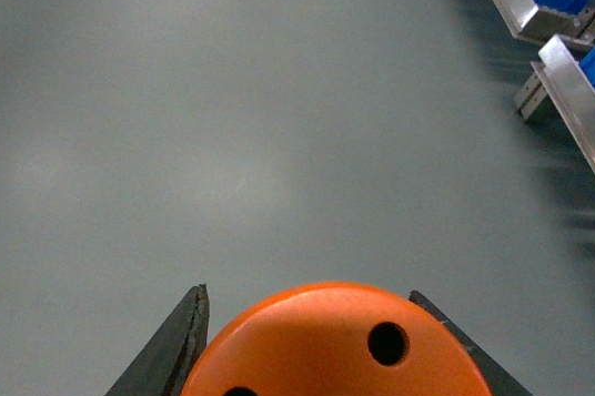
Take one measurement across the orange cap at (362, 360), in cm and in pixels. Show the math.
True span ≈ 4.1 cm
Endpoints: (198, 360), (472, 360)
Apparent span = 472 - 198 = 274 px
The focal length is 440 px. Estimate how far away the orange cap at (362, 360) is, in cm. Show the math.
Depth = focal length * true span / apparent span = 440 * 4.1 / 274 = 6.6 cm
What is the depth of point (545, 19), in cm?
138.0
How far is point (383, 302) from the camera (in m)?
0.073
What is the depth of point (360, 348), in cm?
6.3
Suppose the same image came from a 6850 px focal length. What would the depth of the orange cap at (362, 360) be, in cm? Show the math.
Depth = focal length * true span / apparent span = 6850 * 4.1 / 274 = 102.5 cm
